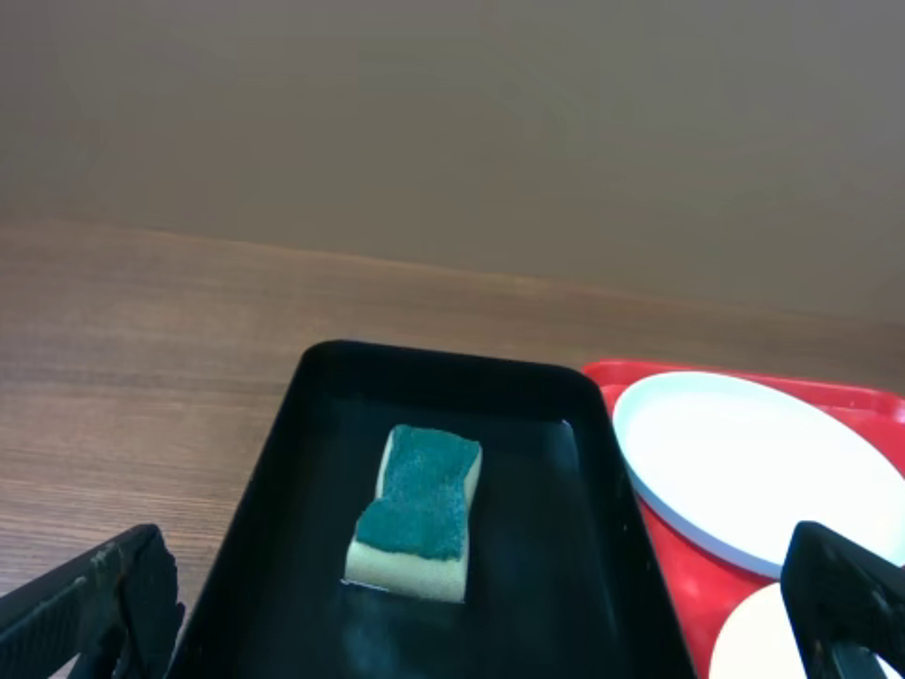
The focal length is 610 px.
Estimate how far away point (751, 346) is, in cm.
57.1
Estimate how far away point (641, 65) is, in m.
0.536
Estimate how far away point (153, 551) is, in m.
0.091
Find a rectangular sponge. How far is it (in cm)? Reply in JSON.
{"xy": [410, 547], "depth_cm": 27.0}
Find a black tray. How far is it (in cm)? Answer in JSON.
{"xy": [564, 613], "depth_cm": 28.5}
